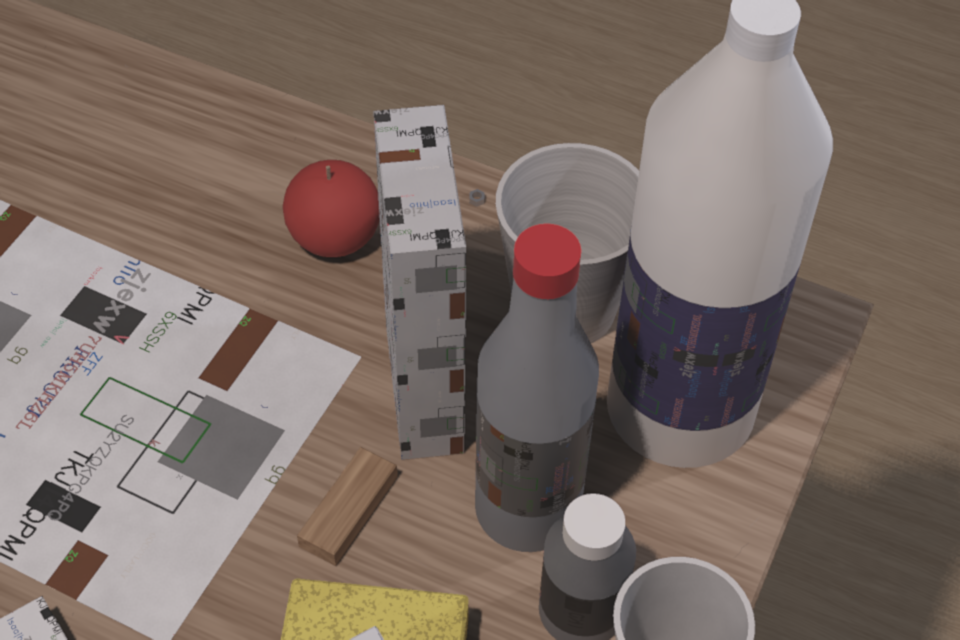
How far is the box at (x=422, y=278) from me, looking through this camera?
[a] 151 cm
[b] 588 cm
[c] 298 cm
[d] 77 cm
d
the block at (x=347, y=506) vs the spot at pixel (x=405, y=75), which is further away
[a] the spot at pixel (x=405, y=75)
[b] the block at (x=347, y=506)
a
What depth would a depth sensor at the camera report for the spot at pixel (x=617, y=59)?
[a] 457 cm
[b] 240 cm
b
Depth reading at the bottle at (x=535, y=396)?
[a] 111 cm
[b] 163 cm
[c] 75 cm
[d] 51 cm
c
